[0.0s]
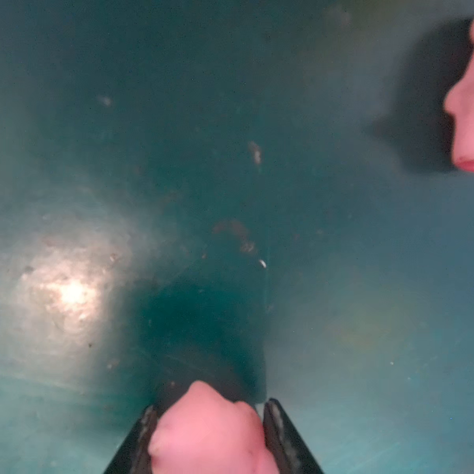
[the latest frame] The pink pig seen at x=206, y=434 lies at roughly 8.2 centimeters from the camera.
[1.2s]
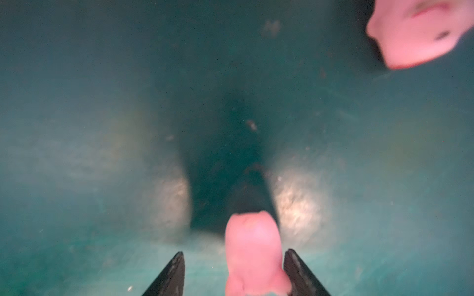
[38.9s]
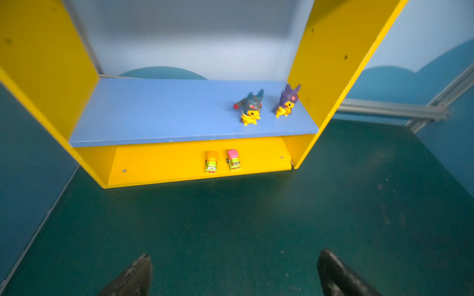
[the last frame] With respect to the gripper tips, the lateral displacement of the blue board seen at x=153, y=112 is 15.9 centimeters to the left.
